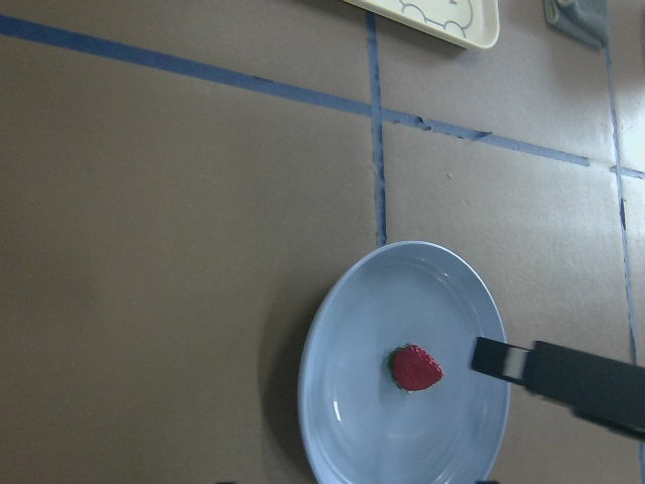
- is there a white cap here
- Nope.
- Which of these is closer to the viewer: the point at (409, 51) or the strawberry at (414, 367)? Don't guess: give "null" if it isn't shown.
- The strawberry at (414, 367).
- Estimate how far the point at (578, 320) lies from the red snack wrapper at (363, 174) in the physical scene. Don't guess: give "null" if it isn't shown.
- null
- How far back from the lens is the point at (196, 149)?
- Around 11 inches.
